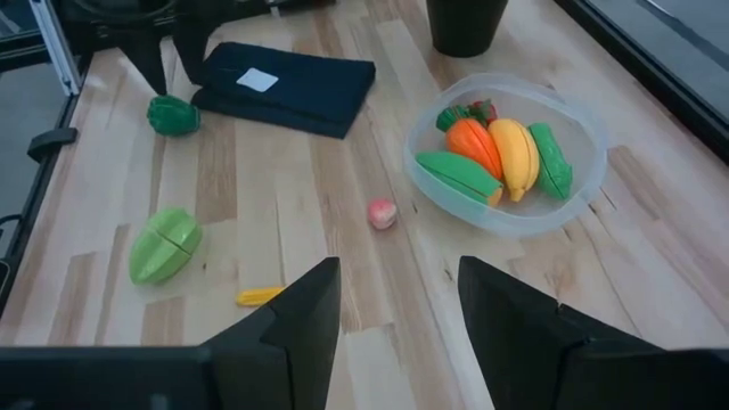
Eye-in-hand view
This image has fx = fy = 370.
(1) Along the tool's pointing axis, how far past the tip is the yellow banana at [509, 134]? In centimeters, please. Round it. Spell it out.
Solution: twenty-seven centimetres
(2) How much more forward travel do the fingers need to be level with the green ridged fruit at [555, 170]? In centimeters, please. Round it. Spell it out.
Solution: twenty-four centimetres
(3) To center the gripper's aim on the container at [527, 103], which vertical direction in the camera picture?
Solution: up
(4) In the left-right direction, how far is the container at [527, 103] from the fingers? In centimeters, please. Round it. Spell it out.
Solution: sixteen centimetres to the right
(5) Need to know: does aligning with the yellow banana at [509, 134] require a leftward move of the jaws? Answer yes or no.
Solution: no
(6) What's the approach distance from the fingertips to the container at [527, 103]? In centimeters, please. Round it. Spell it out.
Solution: thirty-one centimetres
